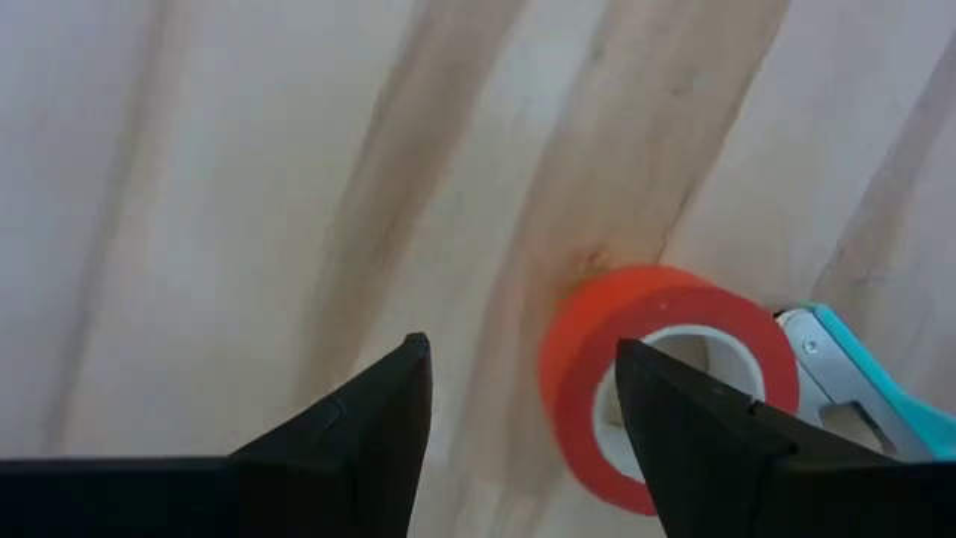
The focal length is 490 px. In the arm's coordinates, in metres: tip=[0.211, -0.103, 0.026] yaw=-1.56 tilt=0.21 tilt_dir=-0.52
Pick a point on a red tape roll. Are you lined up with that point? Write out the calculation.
Red tape roll: at (592, 341)
Going straight down, the gripper lands at: (507, 325)
Error right in the picture ~ 0.016 m
Error up in the picture ~ 0.003 m
Picture right, in the arm's axes = (cos(yaw), sin(yaw)) = (cos(-1.56), sin(-1.56)) = (0.011, -1.000)
Picture up, in the arm's axes = (-sin(yaw), cos(yaw)) = (1.000, 0.011)
Move = error right * picture right + error up * picture up = 0.016 * (0.011, -1.000) + 0.003 * (1.000, 0.011) = (0.003, -0.016) m
Goal = tip + move = (0.211, -0.103) + (0.003, -0.016) = (0.214, -0.119) m
Distance to move = sqrt(0.003**2 + (-0.016)**2) = 0.016 m
Lined up (within 0.02 m)? 0.016 < 0.02, so yes
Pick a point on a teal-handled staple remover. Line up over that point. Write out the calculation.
Teal-handled staple remover: at (850, 392)
Going straight down, the gripper lands at: (507, 325)
Error right in the picture ~ 0.092 m
Error up in the picture ~ -0.016 m
Picture right, in the arm's axes = (cos(yaw), sin(yaw)) = (cos(-1.56), sin(-1.56)) = (0.011, -1.000)
Picture up, in the arm's axes = (-sin(yaw), cos(yaw)) = (1.000, 0.011)
Move = error right * picture right + error up * picture up = 0.092 * (0.011, -1.000) + (-0.016) * (1.000, 0.011) = (-0.015, -0.092) m
Goal = tip + move = (0.211, -0.103) + (-0.015, -0.092) = (0.196, -0.195) m
Distance to move = sqrt((-0.015)**2 + (-0.092)**2) = 0.093 m
Already lined up (within 0.02 m)? 0.093 >= 0.02, so no
